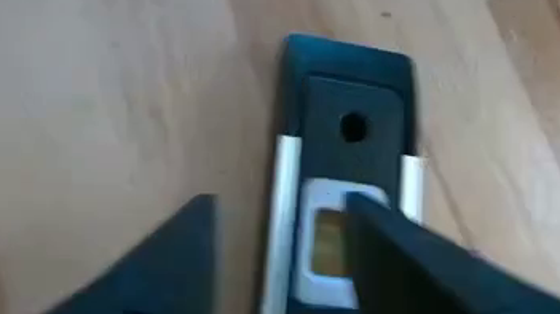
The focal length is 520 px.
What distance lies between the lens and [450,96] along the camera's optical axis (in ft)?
0.561

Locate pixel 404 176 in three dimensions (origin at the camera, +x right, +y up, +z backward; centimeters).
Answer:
(3.4, -0.5, -14.5)

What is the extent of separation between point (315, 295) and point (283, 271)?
0.034ft

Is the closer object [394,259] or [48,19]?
[394,259]

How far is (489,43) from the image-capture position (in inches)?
7.02

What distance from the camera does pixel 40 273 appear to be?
5.04 inches

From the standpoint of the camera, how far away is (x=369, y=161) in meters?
0.143

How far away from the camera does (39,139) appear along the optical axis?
0.132 m

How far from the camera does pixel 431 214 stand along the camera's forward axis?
163mm

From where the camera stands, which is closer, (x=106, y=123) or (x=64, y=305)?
(x=64, y=305)

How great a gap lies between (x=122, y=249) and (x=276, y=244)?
0.134 feet

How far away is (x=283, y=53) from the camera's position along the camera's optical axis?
0.156 metres

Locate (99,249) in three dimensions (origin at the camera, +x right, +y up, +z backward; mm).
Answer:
(-47, -24, -133)

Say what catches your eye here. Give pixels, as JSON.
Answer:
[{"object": "level", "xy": [335, 220]}]

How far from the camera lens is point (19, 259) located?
0.127 meters

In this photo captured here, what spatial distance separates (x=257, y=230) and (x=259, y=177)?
1.5 cm

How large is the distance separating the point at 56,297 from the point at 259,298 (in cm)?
5.3

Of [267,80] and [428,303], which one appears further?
[267,80]
